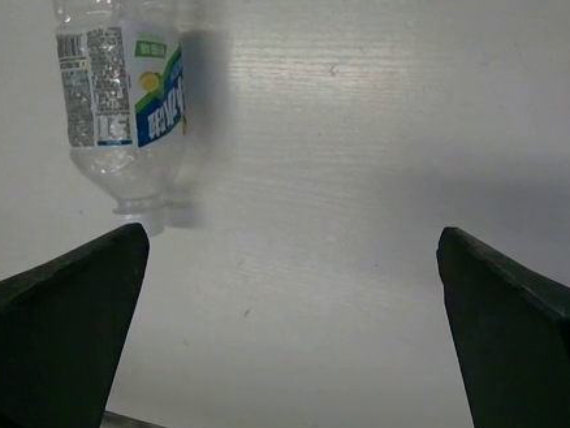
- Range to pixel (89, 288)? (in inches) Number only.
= 4.7
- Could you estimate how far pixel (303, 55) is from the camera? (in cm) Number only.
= 30.3
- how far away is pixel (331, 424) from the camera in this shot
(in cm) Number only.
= 35.8
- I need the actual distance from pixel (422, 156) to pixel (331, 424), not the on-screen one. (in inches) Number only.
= 7.7
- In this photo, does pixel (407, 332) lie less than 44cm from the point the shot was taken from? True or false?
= True
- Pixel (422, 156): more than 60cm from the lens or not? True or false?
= False
